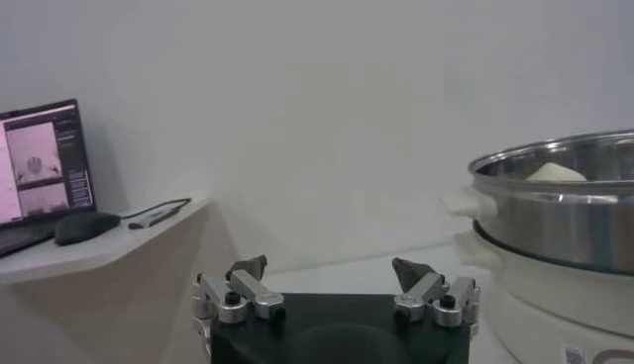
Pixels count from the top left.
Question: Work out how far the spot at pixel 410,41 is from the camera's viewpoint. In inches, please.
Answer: Looks like 25.9 in.

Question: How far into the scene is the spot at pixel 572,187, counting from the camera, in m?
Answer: The camera is 0.258 m from the spot at pixel 572,187.

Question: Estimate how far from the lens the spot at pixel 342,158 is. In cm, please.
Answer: About 70.4 cm from the camera.

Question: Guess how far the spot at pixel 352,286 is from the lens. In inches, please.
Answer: It's roughly 24.5 in from the lens.

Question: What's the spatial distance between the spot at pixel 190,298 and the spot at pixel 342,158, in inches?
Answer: 19.6 in or so.

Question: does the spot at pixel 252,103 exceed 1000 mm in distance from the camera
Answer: no

